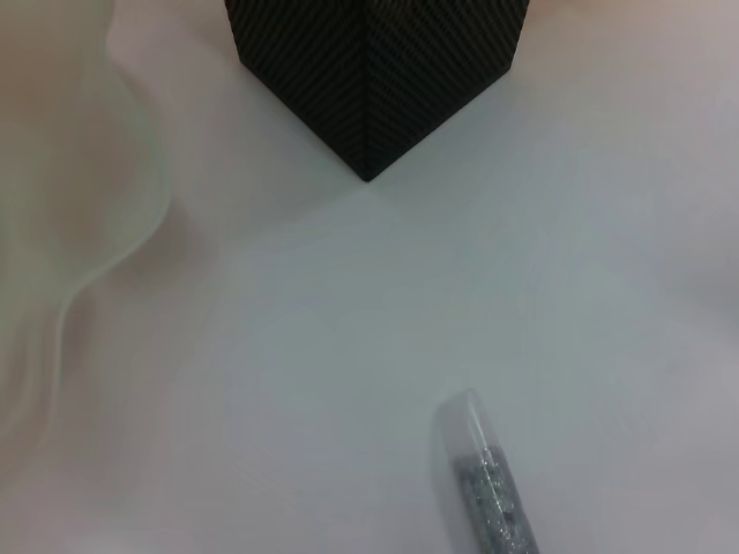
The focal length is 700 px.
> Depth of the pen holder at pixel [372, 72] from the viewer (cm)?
About 18.7 cm.
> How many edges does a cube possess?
A cube possesses twelve edges.
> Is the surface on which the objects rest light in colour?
Yes, the surface is light in colour.
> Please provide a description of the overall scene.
A pale, smooth surface fills most of the view, with a dark, angular object bearing fine ridges at the top. A slender transparent item with sparkling grey contents extends in from the bottom edge. A blurred, translucent whitish shape occupies the left side.
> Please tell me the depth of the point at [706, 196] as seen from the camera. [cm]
About 23.4 cm.
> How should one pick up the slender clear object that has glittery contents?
Gently, gripping across its narrow sides.
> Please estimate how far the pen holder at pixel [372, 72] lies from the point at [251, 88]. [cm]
About 8.0 cm.
